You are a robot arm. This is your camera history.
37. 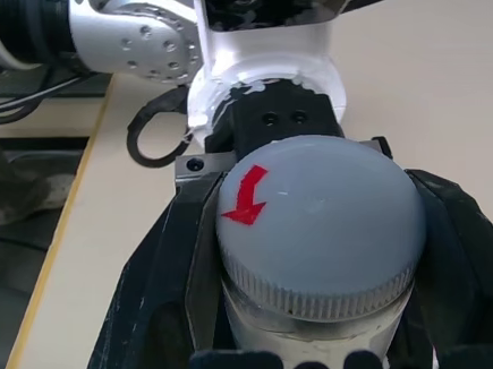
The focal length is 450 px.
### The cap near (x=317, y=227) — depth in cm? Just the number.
10.2

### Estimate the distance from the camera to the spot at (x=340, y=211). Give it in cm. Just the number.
10.4

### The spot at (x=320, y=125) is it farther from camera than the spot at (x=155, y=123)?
no

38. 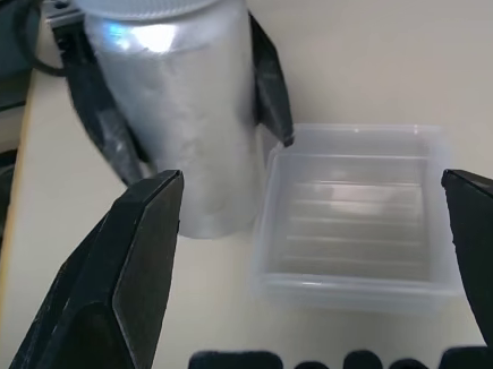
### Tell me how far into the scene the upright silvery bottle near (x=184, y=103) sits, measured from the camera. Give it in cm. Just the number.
14.4

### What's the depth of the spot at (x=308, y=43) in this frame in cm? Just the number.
38.3

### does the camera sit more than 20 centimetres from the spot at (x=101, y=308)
no

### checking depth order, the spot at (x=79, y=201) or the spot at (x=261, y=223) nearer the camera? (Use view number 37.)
spot at (x=261, y=223)

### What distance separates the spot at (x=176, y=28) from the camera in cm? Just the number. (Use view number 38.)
12.6

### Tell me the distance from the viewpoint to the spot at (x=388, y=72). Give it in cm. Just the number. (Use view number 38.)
34.1

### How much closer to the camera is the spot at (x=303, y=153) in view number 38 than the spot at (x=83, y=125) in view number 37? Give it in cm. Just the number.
74.0

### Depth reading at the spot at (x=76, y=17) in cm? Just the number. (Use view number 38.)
17.1

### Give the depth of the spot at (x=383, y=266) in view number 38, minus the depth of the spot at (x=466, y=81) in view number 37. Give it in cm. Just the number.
-21.5

